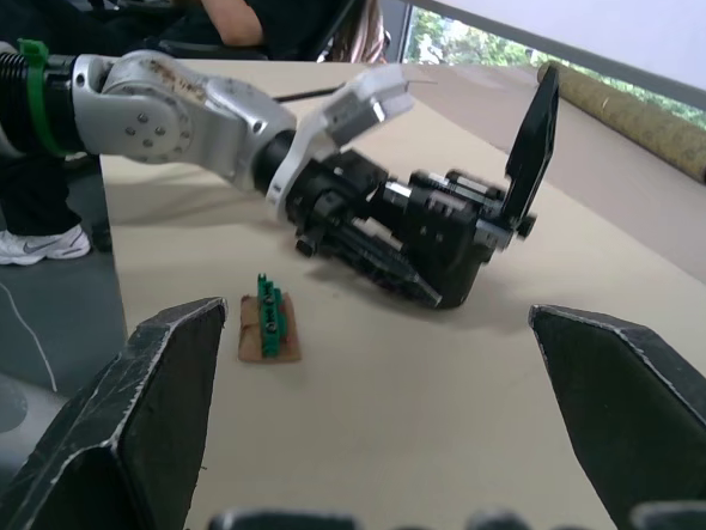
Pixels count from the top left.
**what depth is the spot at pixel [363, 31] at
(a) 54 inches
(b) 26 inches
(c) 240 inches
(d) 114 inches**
a

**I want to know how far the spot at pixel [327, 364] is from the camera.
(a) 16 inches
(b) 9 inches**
b

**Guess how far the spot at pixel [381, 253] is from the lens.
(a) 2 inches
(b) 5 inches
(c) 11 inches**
c

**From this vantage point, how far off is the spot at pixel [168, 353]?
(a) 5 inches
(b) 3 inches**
b

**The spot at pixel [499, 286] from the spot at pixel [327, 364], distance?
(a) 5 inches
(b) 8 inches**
a

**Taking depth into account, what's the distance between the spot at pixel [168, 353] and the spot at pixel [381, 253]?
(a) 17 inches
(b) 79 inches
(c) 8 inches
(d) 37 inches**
c

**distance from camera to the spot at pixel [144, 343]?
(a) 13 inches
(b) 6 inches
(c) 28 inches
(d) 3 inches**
d

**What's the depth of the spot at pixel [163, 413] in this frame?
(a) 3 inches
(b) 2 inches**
a

